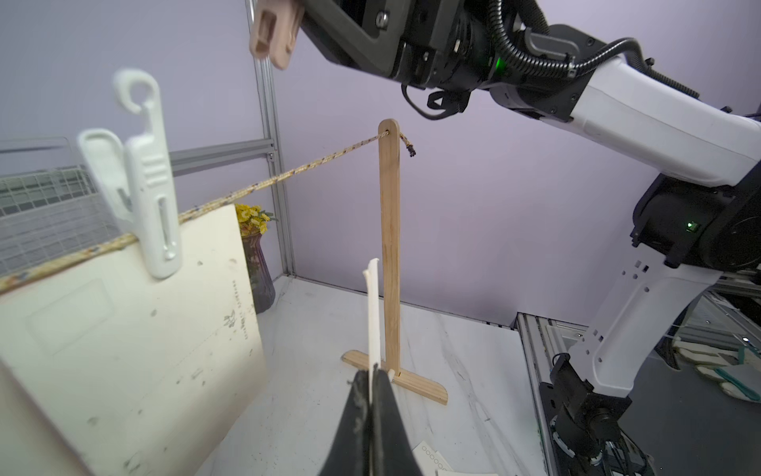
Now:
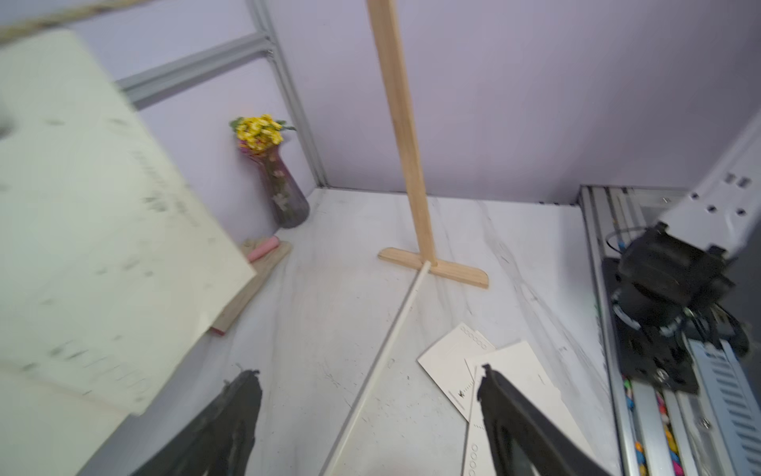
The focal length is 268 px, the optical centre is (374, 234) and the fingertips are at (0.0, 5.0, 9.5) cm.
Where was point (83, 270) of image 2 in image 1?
[168, 381]
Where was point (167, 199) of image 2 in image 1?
[237, 317]
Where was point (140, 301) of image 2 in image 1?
[191, 410]
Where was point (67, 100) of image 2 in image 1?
[212, 248]
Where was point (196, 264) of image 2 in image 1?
[235, 374]
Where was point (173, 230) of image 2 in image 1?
[231, 342]
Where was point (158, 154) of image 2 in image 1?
[243, 282]
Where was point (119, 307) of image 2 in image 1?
[177, 416]
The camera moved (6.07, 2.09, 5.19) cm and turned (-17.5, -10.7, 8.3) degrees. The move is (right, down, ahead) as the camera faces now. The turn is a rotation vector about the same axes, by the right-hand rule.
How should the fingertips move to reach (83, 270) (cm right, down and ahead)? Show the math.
Match in image 1: (168, 381)
Lens distortion: small
Corrected for the turn = (168, 381) rotated by (17.5, 10.7, -8.3) degrees = (268, 297)
Disparity in x = 268 - 83 = 185 px
Pixels from centre = 268 - 374 = -106 px
Depth = (focal length * move right - pixels from centre * move ahead) / disparity = (268 * 6.07 - (-106) * 5.19) / 185 = (1626.76 - (-550.14)) / 185 = 2176.9 / 185 = 11.8 cm
Right of the camera = (x - centre x) * depth / focal length = (83 - 374) * 11.8 / 268 = -12.8 cm
Down from the camera = (y - centre y) * depth / focal length = (270 - 234) * 11.8 / 268 = 1.6 cm
Offset = (right, down, depth) - fingertips = (-12.8, 1.6, 11.8) - (0.0, 5.0, 9.5) = (-12.8, -3.4, 2.3) cm
If I closed now, would that point be between the fingertips? no
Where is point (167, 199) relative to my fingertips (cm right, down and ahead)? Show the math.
Match in image 1: (237, 317)
Lens distortion: small
Corrected for the turn = (237, 317) rotated by (17.5, 10.7, -8.3) degrees = (307, 243)
Disparity in x = 307 - 167 = 140 px
Pixels from centre = 307 - 374 = -67 px
Depth = (focal length * move right - pixels from centre * move ahead) / disparity = (268 * 6.07 - (-67) * 5.19) / 140 = (1626.76 - (-347.73)) / 140 = 1974.49 / 140 = 14.1 cm
Right of the camera = (x - centre x) * depth / focal length = (167 - 374) * 14.1 / 268 = -10.9 cm
Down from the camera = (y - centre y) * depth / focal length = (199 - 234) * 14.1 / 268 = -1.8 cm
Offset = (right, down, depth) - fingertips = (-10.9, -1.8, 14.1) - (0.0, 5.0, 9.5) = (-10.9, -6.8, 4.6) cm
If I closed now, would that point be between the fingertips? no
